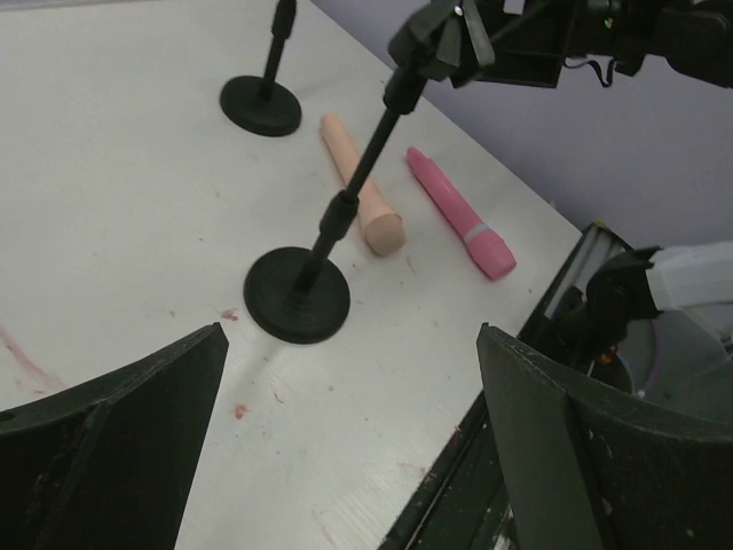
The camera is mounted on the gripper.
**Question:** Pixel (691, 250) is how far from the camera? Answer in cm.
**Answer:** 44.9 cm

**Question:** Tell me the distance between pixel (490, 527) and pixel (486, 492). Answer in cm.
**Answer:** 3.0 cm

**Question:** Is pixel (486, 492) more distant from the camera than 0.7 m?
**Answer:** no

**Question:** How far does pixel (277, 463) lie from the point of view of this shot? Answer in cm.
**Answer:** 36.6 cm

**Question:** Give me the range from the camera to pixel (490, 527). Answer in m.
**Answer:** 0.406 m

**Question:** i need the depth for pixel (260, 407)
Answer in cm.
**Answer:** 38.6 cm

